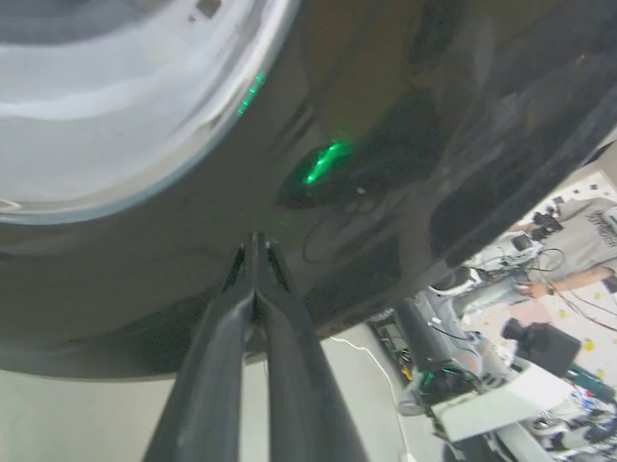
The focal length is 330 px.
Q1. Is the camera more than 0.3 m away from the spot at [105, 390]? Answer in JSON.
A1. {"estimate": true}

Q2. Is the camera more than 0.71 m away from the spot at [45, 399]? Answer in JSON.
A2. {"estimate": false}

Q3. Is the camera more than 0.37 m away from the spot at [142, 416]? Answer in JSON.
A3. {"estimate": true}

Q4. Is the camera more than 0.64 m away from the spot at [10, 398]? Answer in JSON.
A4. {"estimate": false}

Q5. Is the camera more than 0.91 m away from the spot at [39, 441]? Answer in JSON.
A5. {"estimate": false}

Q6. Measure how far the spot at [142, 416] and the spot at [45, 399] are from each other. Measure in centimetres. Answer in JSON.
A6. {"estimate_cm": 16.5}

